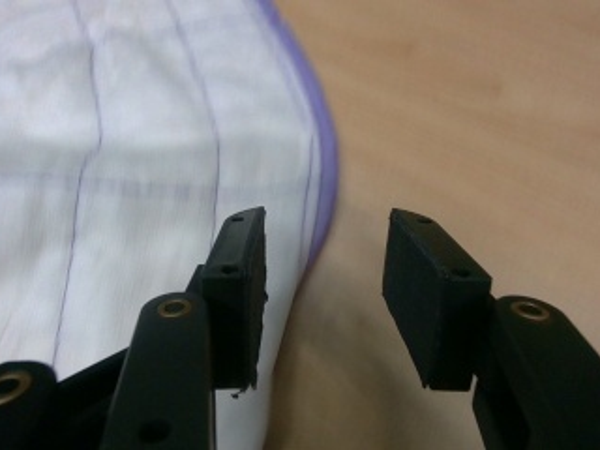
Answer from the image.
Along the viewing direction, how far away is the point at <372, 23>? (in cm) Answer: 19.3
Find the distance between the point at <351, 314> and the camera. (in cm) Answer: 13.2
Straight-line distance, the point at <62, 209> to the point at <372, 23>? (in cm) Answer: 15.7
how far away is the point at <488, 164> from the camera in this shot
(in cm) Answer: 15.9
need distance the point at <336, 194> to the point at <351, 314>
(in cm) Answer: 4.5
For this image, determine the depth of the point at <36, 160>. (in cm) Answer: 13.8
